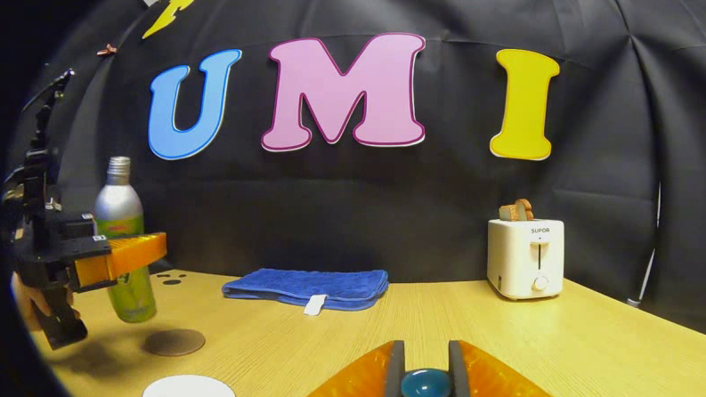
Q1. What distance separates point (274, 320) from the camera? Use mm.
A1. approx. 455 mm

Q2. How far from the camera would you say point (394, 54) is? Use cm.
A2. approx. 59.7 cm

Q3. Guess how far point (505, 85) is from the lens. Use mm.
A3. approx. 550 mm

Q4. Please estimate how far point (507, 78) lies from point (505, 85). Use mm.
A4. approx. 22 mm

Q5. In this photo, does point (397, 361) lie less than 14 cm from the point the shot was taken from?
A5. yes

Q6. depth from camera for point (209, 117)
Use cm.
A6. approx. 65.8 cm

